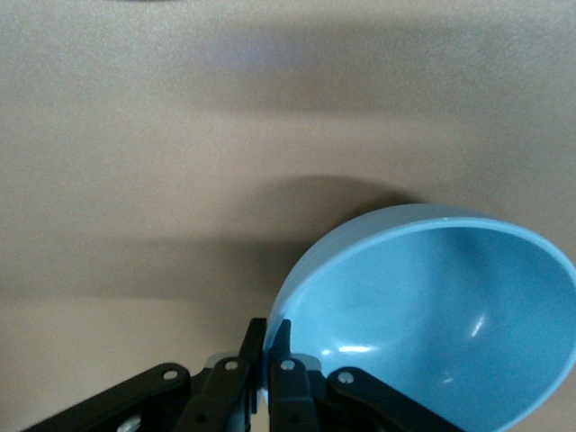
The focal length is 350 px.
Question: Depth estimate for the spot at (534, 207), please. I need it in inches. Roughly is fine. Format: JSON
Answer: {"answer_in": 7}

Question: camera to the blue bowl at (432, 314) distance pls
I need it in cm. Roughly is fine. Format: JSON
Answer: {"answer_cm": 19}

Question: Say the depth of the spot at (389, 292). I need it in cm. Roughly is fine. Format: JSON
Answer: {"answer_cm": 19}

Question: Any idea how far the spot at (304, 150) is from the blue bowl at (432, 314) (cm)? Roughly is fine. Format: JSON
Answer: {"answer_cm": 11}

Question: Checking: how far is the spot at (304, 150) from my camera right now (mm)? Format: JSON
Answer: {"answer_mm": 159}

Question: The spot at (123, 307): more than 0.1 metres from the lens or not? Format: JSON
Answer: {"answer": true}

